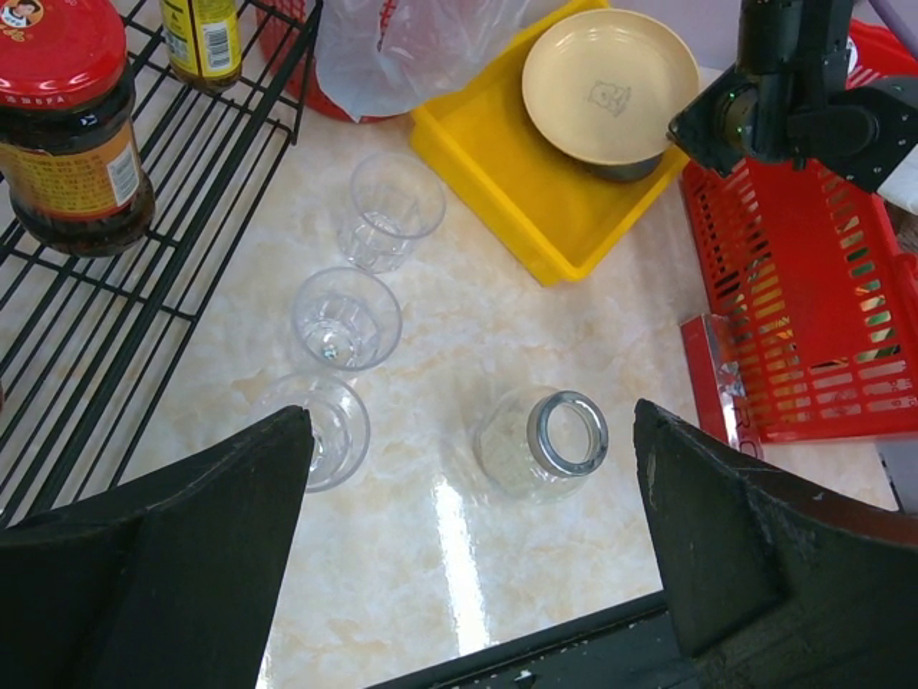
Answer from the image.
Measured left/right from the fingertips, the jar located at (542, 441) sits 6 centimeters to the right.
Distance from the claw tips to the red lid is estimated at 21 centimeters.
